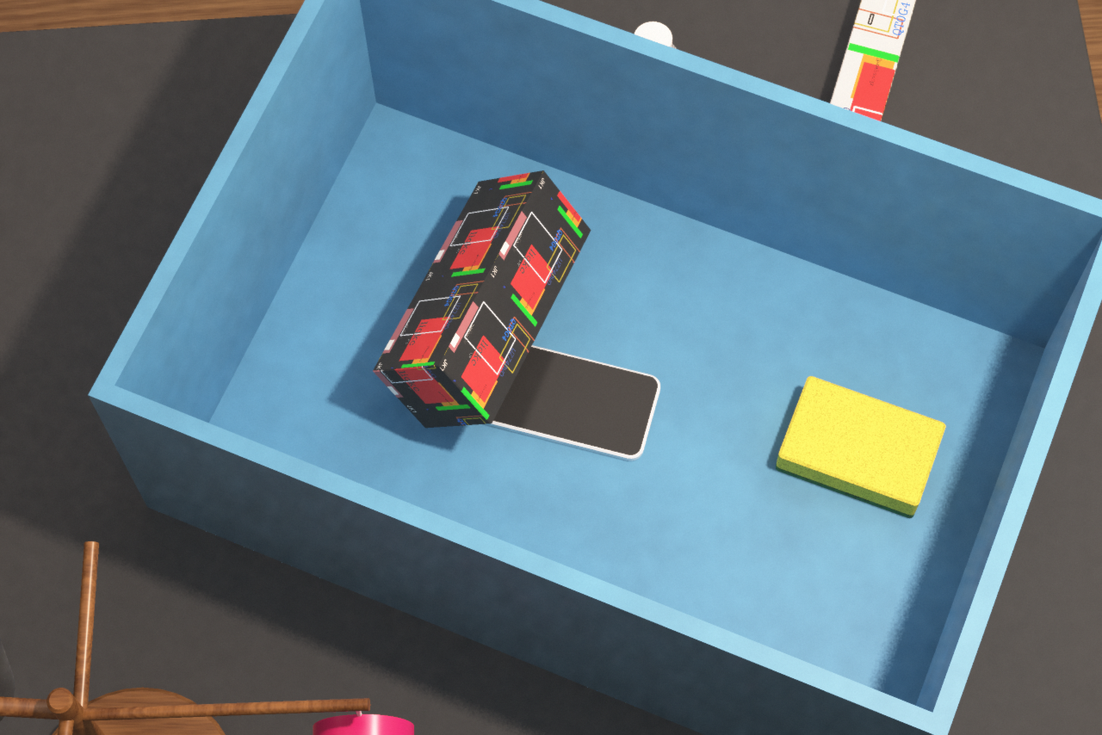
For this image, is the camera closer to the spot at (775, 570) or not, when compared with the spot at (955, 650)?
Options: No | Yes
No
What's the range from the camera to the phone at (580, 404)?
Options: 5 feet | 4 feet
5 feet
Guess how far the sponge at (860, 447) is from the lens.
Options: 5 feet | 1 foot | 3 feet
5 feet
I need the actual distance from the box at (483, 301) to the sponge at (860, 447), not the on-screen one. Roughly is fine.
1 foot.
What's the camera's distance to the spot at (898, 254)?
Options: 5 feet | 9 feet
5 feet
